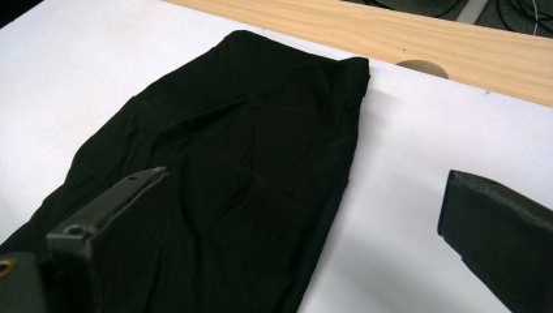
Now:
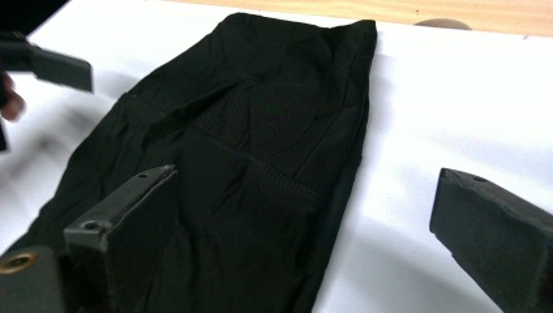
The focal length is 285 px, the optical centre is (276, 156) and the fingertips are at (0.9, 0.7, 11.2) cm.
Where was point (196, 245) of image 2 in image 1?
[200, 246]
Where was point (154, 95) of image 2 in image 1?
[164, 104]
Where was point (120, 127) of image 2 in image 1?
[130, 130]
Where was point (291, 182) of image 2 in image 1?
[289, 198]
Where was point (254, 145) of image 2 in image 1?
[258, 162]
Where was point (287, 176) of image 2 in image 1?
[286, 193]
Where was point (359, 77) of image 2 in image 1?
[352, 112]
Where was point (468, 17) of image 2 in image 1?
[446, 63]
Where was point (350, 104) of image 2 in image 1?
[342, 135]
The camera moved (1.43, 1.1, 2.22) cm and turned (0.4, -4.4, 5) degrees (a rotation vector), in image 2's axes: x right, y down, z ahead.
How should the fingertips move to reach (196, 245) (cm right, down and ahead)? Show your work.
Match in image 1: (200, 246)
Lens distortion: small
Corrected for the turn = (200, 246) rotated by (-0.4, 4.4, -5) degrees = (231, 252)
Disparity in x = 231 - 196 = 35 px
Pixels from centre = 231 - 276 = -45 px
Depth = (focal length * move right - pixels from centre * move ahead) / disparity = (285 * 1.43 - (-45) * 2.22) / 35 = (407.55 - (-99.9)) / 35 = 507.45 / 35 = 14.5 cm
Right of the camera = (x - centre x) * depth / focal length = (196 - 276) * 14.5 / 285 = -4.1 cm
Down from the camera = (y - centre y) * depth / focal length = (245 - 156) * 14.5 / 285 = 4.5 cm
Offset = (right, down, depth) - fingertips = (-4.1, 4.5, 14.5) - (0.9, 0.7, 11.2) = (-5.0, 3.8, 3.3) cm
Between the fingers? no
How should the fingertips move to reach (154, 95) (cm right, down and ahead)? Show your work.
Match in image 1: (164, 104)
Lens distortion: small
Corrected for the turn = (164, 104) rotated by (-0.4, 4.4, -5) degrees = (185, 116)
Disparity in x = 185 - 154 = 31 px
Pixels from centre = 185 - 276 = -91 px
Depth = (focal length * move right - pixels from centre * move ahead) / disparity = (285 * 1.43 - (-91) * 2.22) / 31 = (407.55 - (-202.02)) / 31 = 609.57 / 31 = 19.7 cm
Right of the camera = (x - centre x) * depth / focal length = (154 - 276) * 19.7 / 285 = -8.4 cm
Down from the camera = (y - centre y) * depth / focal length = (95 - 156) * 19.7 / 285 = -4.2 cm
Offset = (right, down, depth) - fingertips = (-8.4, -4.2, 19.7) - (0.9, 0.7, 11.2) = (-9.3, -4.9, 8.5) cm
Between the fingers? no
